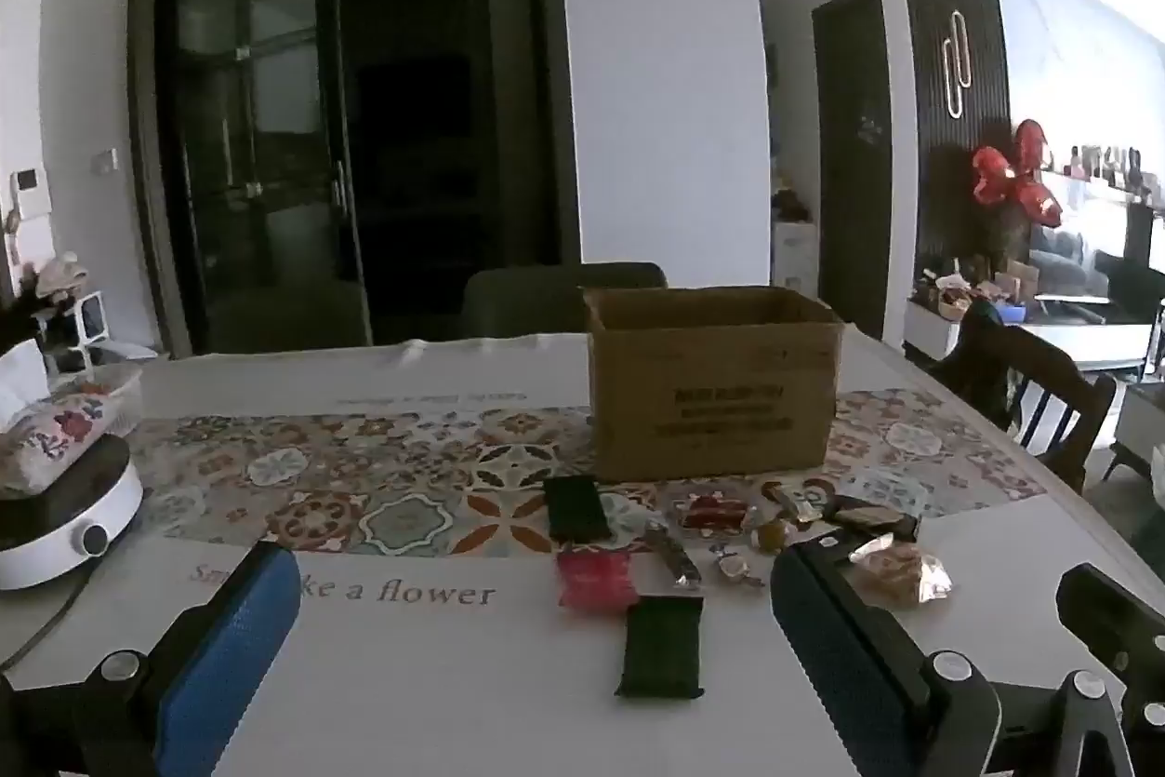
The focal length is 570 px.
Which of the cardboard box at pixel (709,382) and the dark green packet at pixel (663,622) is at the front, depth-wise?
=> The dark green packet.
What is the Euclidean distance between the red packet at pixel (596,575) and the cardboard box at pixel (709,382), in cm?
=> Approx. 20.1 cm.
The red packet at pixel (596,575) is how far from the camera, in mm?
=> Approx. 379 mm.
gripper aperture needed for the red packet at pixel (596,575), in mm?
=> Approx. 48 mm.
